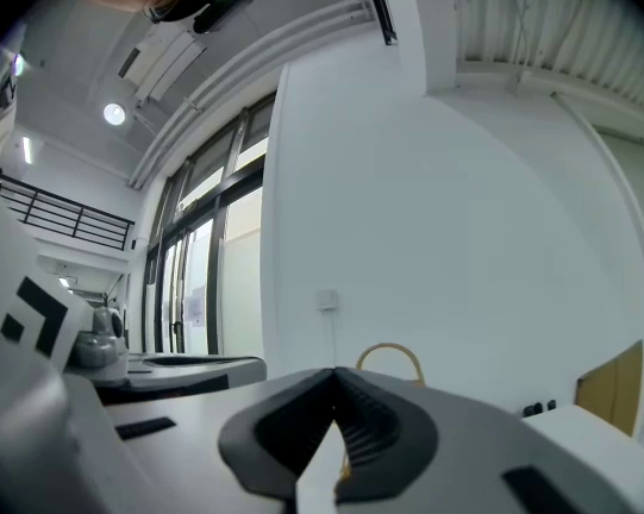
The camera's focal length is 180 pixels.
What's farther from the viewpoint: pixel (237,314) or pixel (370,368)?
pixel (237,314)

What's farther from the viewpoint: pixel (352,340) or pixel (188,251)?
pixel (188,251)

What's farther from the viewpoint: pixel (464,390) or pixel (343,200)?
pixel (343,200)

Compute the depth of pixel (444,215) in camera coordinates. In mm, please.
~639 millimeters

